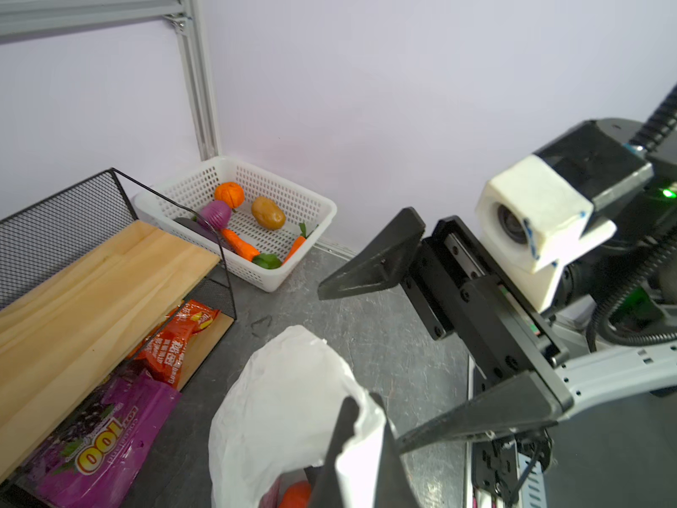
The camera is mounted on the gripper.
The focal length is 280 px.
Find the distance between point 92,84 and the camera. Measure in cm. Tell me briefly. Maybe 47.6 centimetres.
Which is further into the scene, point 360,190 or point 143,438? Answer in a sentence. That's point 360,190.
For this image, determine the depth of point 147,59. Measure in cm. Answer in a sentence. Point 147,59 sits about 53.9 centimetres away.
